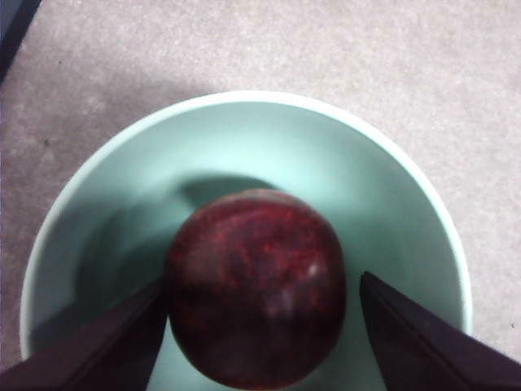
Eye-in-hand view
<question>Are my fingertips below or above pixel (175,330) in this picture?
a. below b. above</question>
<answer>b. above</answer>
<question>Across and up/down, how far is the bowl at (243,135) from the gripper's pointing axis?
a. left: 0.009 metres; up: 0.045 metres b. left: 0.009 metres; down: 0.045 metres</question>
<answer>a. left: 0.009 metres; up: 0.045 metres</answer>
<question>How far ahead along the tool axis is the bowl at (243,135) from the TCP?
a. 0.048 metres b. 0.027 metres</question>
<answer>b. 0.027 metres</answer>
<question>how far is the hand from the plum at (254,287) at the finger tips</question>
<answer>0.030 metres</answer>
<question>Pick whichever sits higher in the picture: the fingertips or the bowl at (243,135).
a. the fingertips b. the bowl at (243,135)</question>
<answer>b. the bowl at (243,135)</answer>
